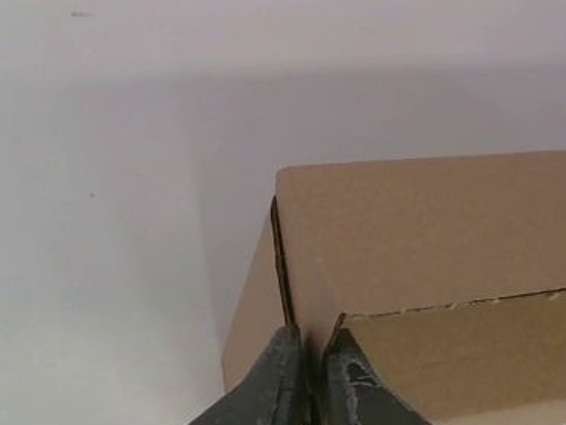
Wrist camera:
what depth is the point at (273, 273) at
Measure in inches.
6.5 in
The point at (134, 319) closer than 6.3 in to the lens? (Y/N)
N
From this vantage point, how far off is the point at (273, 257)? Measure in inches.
6.5 in
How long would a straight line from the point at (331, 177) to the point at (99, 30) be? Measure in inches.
10.9 in
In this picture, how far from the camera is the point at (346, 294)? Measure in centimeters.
13.1 cm
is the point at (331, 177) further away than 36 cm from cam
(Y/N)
N
